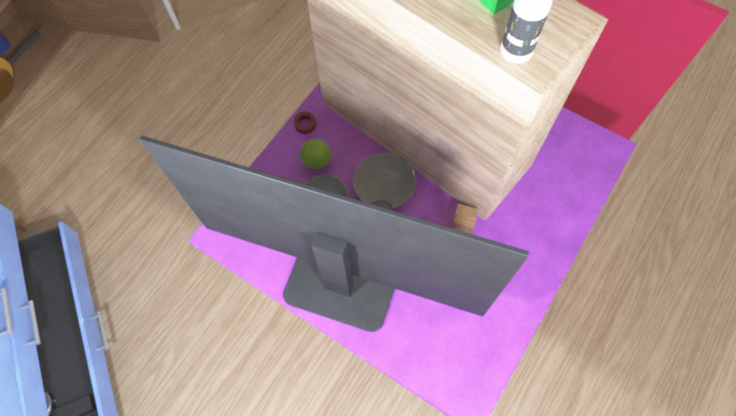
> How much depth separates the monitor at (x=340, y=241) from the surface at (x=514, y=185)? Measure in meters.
0.34
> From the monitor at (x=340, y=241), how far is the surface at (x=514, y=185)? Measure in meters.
0.52
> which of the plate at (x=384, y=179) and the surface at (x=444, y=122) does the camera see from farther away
plate at (x=384, y=179)
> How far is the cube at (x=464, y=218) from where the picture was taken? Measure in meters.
1.22
